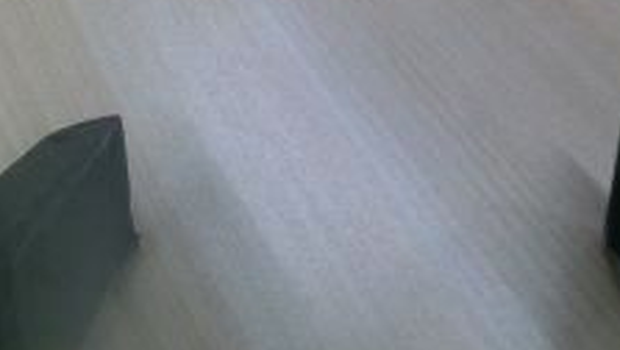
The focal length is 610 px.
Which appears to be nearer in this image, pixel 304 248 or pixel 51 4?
pixel 304 248

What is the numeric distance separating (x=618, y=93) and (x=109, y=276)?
0.311 feet

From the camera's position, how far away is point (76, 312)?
0.245 ft

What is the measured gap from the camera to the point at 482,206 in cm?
10.3

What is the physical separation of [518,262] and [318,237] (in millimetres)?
33

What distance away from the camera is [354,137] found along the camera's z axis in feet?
0.358

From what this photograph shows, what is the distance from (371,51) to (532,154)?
3.6 centimetres

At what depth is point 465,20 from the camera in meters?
0.119

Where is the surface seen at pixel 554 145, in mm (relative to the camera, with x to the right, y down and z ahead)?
(44, -5, 107)

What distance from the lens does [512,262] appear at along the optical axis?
0.326 feet

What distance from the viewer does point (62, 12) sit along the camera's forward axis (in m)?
0.122

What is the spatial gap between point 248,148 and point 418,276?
1.44 inches

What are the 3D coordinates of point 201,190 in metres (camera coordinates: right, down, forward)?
(-0.019, 0.002, 0.106)

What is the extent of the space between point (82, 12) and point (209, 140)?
42 millimetres

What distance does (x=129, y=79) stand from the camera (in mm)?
116

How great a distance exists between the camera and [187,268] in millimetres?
101

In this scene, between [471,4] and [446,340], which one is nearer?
[446,340]

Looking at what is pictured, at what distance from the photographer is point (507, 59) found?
0.377ft

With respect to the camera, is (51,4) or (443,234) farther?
(51,4)

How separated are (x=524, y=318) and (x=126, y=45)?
0.287ft

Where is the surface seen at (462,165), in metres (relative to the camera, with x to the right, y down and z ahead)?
(0.027, -0.002, 0.106)
